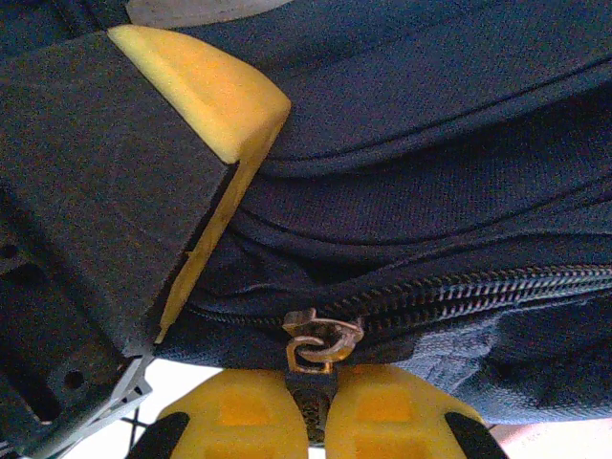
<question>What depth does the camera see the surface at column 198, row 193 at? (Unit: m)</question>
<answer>about 0.068 meters</answer>
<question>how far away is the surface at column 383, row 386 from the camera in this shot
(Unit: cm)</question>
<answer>about 7.1 centimeters</answer>
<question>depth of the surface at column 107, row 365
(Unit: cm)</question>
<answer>about 6.6 centimeters</answer>
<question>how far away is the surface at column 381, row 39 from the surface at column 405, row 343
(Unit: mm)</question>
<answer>about 75 millimeters</answer>
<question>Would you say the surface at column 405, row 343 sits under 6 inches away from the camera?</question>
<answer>yep</answer>
